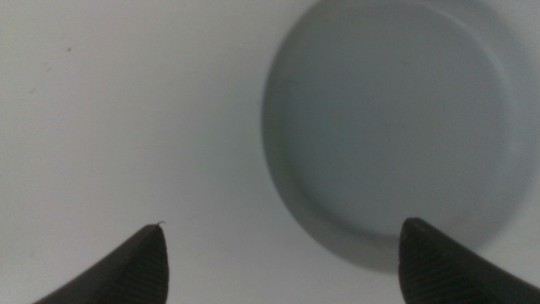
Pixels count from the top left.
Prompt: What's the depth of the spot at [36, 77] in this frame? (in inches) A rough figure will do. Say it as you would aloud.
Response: nine inches

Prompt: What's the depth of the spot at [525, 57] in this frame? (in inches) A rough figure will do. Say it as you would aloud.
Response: eleven inches

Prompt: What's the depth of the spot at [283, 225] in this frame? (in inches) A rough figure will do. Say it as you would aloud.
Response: ten inches

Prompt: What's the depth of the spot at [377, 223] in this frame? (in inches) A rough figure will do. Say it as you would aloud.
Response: ten inches

